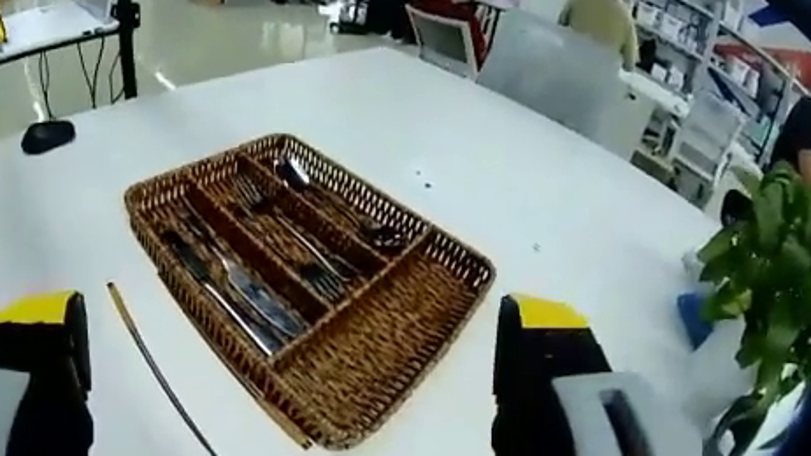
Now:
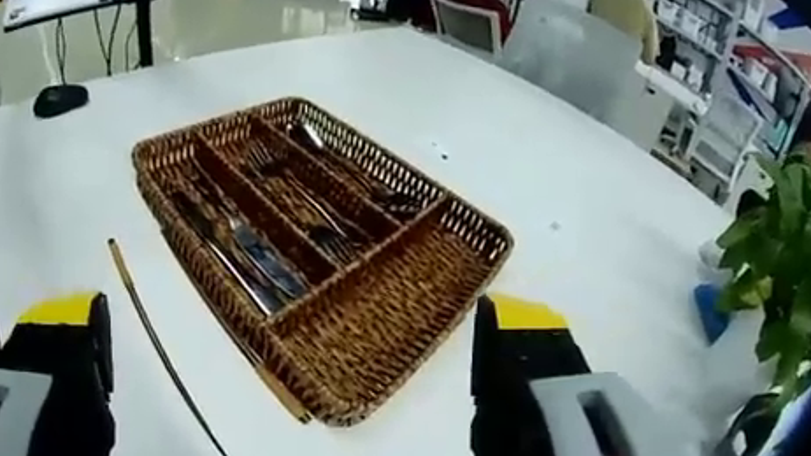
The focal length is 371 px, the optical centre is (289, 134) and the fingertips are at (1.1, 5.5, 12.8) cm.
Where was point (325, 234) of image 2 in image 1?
[316, 271]
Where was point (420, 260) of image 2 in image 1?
[407, 291]
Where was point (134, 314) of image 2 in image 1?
[138, 355]
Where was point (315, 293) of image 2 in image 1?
[309, 333]
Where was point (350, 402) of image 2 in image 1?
[347, 430]
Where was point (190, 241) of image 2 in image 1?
[189, 287]
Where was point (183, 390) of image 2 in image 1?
[191, 422]
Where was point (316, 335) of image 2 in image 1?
[313, 368]
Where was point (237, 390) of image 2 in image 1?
[244, 423]
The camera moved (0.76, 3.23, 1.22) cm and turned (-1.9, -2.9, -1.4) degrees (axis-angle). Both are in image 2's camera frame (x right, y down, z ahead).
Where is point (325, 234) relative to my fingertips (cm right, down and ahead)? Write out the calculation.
In image 1: (316, 271)
Lens distortion: too large to triangulate
Depth ≈ 36.2 cm
Right of the camera ≈ 3.6 cm
Down from the camera ≈ 10.0 cm
Offset = (right, down, depth) − fingertips = (3.6, 10.0, 36.2) − (1.1, 5.5, 12.8) = (2.5, 4.5, 23.4) cm
Is that point where the fingertips would close? no
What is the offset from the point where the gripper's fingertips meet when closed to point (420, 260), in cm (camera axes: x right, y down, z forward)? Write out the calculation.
In image 1: (407, 291)
Lens distortion: too large to triangulate
Depth ≈ 35.0 cm
Right of the camera ≈ 13.5 cm
Down from the camera ≈ 13.0 cm
Offset = (right, down, depth) − fingertips = (13.5, 13.0, 35.0) − (1.1, 5.5, 12.8) = (12.4, 7.5, 22.2) cm
Is that point where the fingertips would close? no
